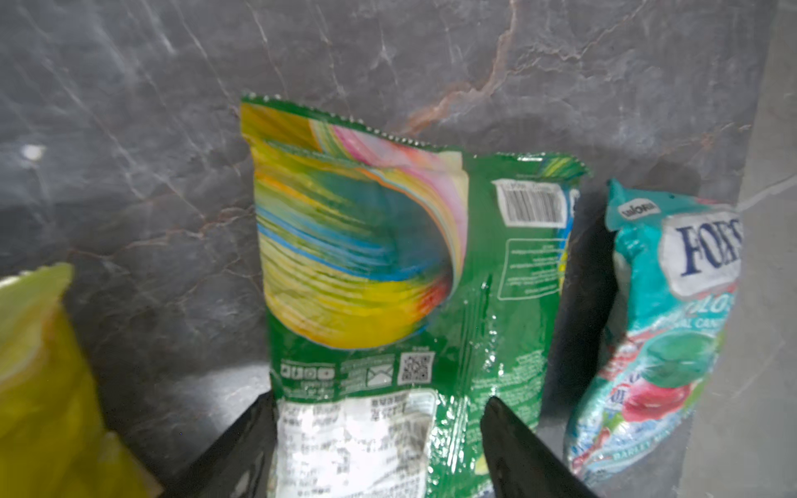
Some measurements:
Operator: With the bag seen at (679, 234) as the goal, is the required motion of the green packet to the left or to the right in the image?
Options: left | right
Robot: right
Operator: Would the fingertips end up short of the bag seen at (679, 234) if the gripper moved forward exactly 100 mm?
Options: No | Yes
Robot: No
Operator: is the green packet down or up from the bag seen at (679, 234) in the photo? one word answer
Options: down | up
Robot: down
